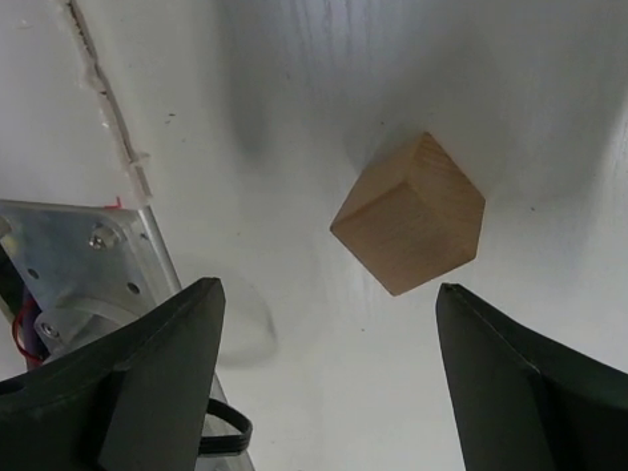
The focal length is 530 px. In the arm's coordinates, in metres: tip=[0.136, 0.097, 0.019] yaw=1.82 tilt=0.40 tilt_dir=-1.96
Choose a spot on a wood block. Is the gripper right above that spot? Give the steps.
Wood block: at (409, 218)
Where the gripper would land: (360, 224)
Gap right in the image ≈ 0.021 m
Gap up in the image ≈ 0.027 m
Image right, in the arm's axes = (cos(yaw), sin(yaw)) = (cos(1.82), sin(1.82)) = (-0.247, 0.969)
Image up, in the arm's axes = (-sin(yaw), cos(yaw)) = (-0.969, -0.247)
Move = gap right × image right + gap up × image up = 0.021 × (-0.247, 0.969) + 0.027 × (-0.969, -0.247) = (-0.031, 0.014) m
New position = tip + move = (0.136, 0.097) + (-0.031, 0.014) = (0.105, 0.111) m
Distance to move = √((-0.031)² + 0.014²) = 0.034 m
Lined up (within 0.02 m)? 0.034 ≥ 0.02, so no
